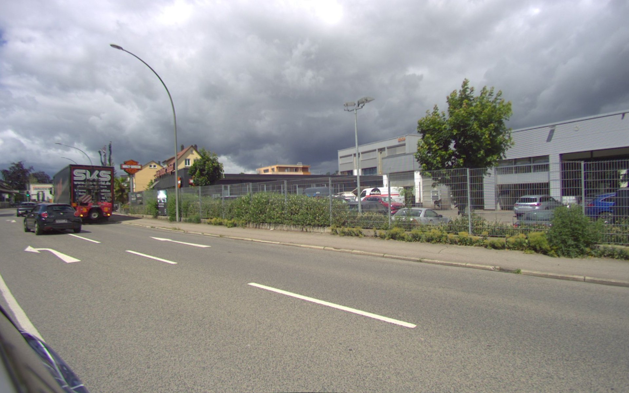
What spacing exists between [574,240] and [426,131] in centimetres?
605

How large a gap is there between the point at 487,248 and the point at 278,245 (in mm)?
6167

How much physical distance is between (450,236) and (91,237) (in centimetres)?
1396

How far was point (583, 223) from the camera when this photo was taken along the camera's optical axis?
297 inches

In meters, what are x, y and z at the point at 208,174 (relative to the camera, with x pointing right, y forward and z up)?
(-7.39, 23.93, 1.47)

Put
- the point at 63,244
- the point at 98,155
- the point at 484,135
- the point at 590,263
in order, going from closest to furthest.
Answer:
the point at 590,263 → the point at 484,135 → the point at 63,244 → the point at 98,155

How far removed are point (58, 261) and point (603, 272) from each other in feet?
39.2

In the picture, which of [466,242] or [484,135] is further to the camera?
[484,135]

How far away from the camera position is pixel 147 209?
25.3 m

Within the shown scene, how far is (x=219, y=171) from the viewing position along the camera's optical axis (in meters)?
24.6

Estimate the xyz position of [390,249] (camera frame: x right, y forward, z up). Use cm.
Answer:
(230, 923, -148)

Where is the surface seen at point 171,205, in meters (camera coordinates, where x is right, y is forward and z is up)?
(-9.26, 21.93, -0.63)

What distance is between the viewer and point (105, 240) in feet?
41.2

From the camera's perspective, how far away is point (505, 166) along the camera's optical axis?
8.62 m

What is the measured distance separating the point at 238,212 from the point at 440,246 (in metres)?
10.5

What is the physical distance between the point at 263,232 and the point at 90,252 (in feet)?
21.0

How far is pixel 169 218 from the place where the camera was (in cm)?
2180

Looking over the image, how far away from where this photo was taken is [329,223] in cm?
1265

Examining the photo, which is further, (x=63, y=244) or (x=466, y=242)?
(x=63, y=244)

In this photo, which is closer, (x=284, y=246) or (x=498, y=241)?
(x=498, y=241)

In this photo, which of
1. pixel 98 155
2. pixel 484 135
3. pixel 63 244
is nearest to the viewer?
pixel 484 135

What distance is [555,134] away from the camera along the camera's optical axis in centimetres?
2451

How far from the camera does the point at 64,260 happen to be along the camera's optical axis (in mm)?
8239
